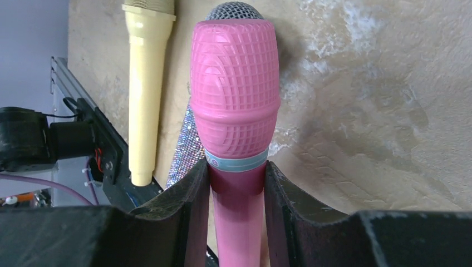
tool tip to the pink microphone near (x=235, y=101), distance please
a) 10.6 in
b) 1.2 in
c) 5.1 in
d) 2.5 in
d
